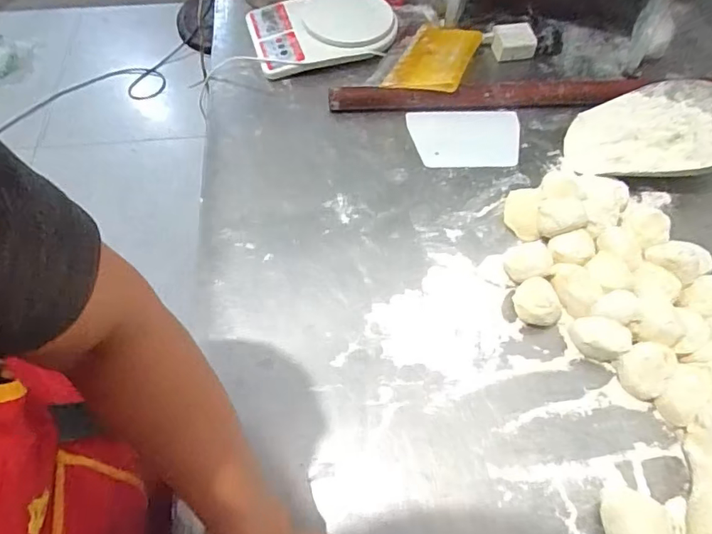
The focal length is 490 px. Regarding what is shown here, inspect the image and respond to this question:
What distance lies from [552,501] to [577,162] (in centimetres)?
40.6

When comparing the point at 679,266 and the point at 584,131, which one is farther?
the point at 584,131

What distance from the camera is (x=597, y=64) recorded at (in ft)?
2.44

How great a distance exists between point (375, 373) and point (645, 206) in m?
0.39

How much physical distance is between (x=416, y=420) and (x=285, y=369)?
0.467ft

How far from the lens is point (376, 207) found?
23.93 inches

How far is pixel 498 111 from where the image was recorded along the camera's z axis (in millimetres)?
688

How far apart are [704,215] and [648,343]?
0.23 metres

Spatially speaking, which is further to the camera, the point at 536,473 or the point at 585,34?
the point at 585,34

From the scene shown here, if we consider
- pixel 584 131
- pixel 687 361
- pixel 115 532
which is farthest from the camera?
pixel 584 131

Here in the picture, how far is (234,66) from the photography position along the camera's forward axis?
0.73 metres

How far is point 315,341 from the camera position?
52.3cm

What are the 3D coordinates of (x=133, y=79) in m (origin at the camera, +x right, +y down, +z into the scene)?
(-0.856, -0.722, 1.904)

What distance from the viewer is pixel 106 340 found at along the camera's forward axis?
0.31 metres

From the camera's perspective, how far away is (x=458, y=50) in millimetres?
707

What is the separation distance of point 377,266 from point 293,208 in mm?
139

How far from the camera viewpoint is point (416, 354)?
51.5 cm

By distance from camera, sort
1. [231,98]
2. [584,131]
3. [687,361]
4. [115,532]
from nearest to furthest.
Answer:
[115,532]
[687,361]
[584,131]
[231,98]

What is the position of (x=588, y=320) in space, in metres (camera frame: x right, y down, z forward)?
(0.242, 0.056, 0.515)

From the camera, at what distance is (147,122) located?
1871 millimetres

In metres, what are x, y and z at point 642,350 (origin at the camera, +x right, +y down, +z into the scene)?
(0.281, 0.082, 0.483)

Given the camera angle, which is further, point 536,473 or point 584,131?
point 584,131

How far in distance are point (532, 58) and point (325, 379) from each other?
22.87 inches
